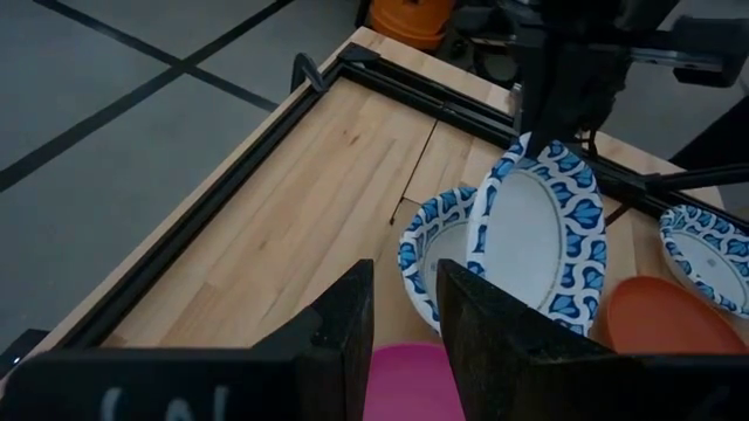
Query: Do I correct left or right to get aligned with the blue-and-white plate near (427, 253)?
Result: Right.
Query: How deep is the blue-and-white plate near (427, 253) relative to the fingertips, in the gripper's pointing direction? Roughly is fine.
Result: 10 inches.
